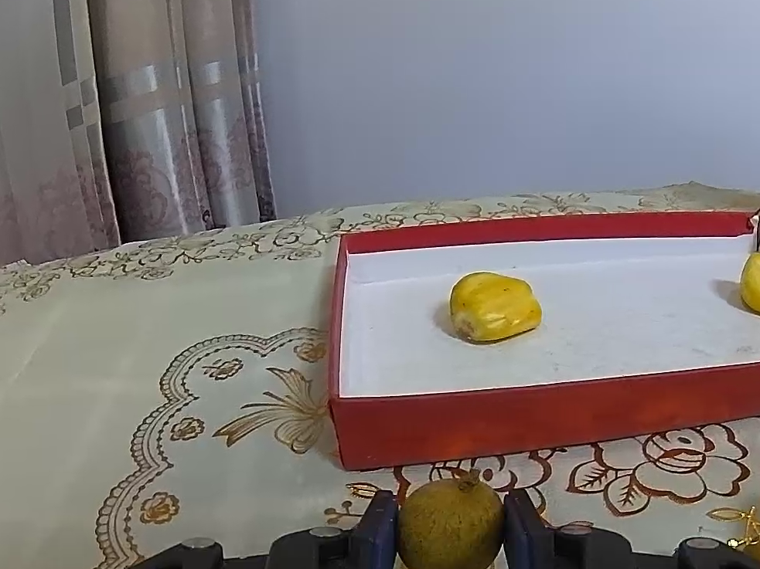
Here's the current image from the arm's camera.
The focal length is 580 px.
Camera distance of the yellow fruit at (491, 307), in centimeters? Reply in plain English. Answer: The yellow fruit at (491, 307) is at a depth of 28.8cm.
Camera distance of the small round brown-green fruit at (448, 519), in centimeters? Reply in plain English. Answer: The small round brown-green fruit at (448, 519) is at a depth of 13.0cm.
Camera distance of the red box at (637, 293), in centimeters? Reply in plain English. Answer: The red box at (637, 293) is at a depth of 34.2cm.
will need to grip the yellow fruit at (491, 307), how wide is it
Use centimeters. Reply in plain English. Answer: Edge to edge, the yellow fruit at (491, 307) spans 4.7cm.
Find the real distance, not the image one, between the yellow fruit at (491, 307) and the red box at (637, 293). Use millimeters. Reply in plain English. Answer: Measured in 3D, the distance from the yellow fruit at (491, 307) to the red box at (637, 293) is 110mm.
